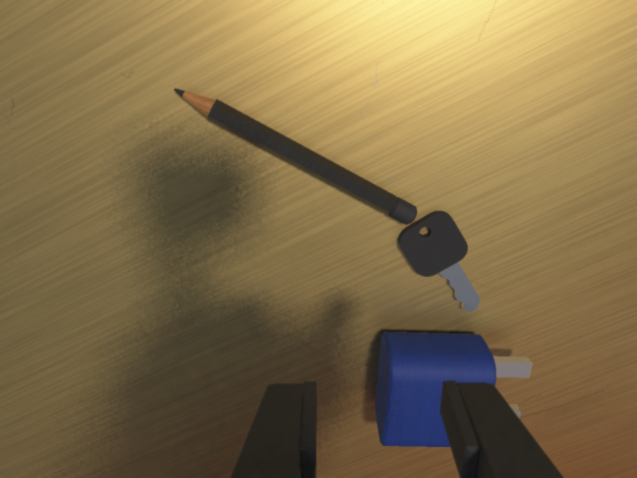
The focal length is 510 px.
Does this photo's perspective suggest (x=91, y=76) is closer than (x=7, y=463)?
Yes

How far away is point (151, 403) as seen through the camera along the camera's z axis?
0.682 ft

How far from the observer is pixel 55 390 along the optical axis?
0.20 metres

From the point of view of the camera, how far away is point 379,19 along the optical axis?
0.15 metres

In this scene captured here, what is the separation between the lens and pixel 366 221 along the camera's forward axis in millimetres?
178

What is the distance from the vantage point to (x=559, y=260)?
185 millimetres

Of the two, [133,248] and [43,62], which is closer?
[43,62]

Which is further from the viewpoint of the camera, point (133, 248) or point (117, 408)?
point (117, 408)

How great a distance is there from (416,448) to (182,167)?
0.494 feet

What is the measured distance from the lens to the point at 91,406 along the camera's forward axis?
0.683ft

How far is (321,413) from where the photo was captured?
21.1 centimetres

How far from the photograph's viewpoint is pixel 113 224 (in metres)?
0.18

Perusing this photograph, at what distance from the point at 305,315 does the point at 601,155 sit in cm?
11.6

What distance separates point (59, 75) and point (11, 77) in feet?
0.05

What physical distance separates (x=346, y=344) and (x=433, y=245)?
52mm

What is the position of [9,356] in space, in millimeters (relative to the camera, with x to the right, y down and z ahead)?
(-119, 45, 198)

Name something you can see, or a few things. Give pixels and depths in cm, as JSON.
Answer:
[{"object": "charger", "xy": [422, 377], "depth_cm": 17.4}, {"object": "pencil", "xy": [302, 156], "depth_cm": 16.2}, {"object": "key", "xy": [439, 254], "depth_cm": 18.0}]

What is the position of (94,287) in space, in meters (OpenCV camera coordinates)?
(-0.082, 0.018, 0.187)
